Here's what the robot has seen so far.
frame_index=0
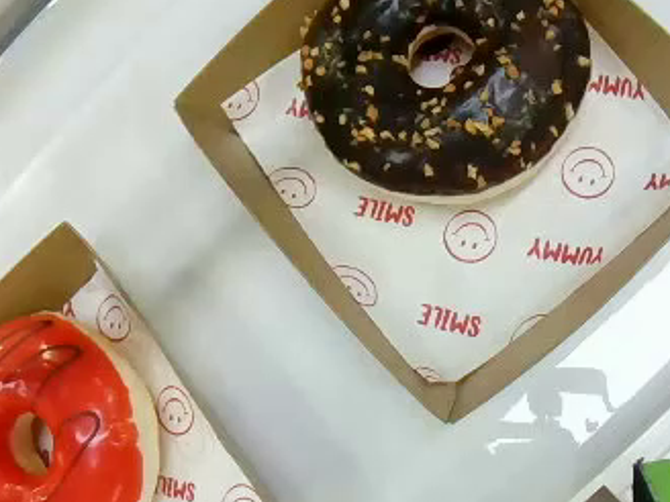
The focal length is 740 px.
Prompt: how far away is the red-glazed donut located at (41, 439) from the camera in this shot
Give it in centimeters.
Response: 25.5 centimetres

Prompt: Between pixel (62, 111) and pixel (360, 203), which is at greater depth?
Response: pixel (62, 111)

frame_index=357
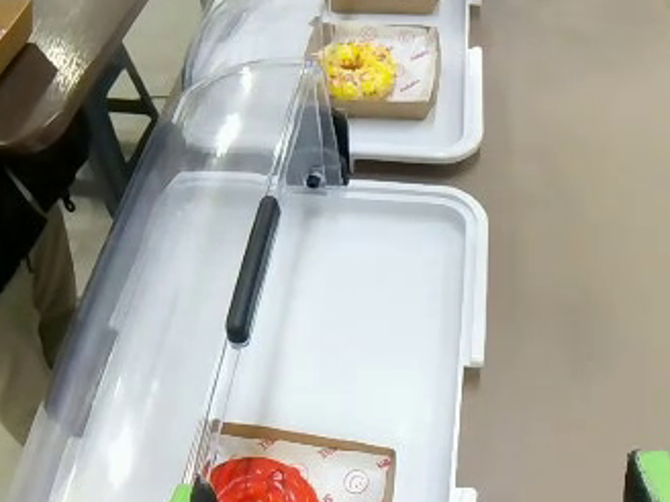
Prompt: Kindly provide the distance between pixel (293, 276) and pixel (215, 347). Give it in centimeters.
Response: 24.3 centimetres

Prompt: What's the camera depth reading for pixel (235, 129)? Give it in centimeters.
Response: 50.8 centimetres

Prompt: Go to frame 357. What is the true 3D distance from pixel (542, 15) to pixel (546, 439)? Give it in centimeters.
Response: 56.1 centimetres

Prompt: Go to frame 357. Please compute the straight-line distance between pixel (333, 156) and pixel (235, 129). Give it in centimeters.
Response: 14.1 centimetres

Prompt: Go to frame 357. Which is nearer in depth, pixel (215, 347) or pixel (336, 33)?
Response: pixel (215, 347)

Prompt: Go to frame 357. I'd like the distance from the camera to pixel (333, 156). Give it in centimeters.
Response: 63.1 centimetres

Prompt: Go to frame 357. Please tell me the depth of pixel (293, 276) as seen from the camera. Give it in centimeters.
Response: 62.6 centimetres

